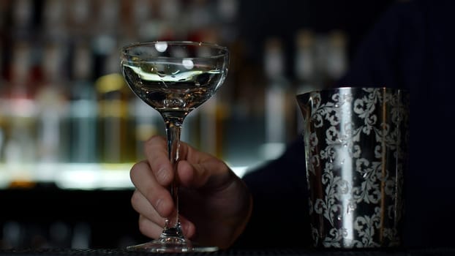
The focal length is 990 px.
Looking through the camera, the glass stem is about 814 mm away.
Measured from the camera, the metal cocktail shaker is 733 mm away.
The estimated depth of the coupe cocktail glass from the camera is 805 mm.
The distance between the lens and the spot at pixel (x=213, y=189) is 917 mm.
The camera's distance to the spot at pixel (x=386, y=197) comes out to 734 mm.
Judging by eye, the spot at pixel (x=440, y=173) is 1147 mm from the camera.
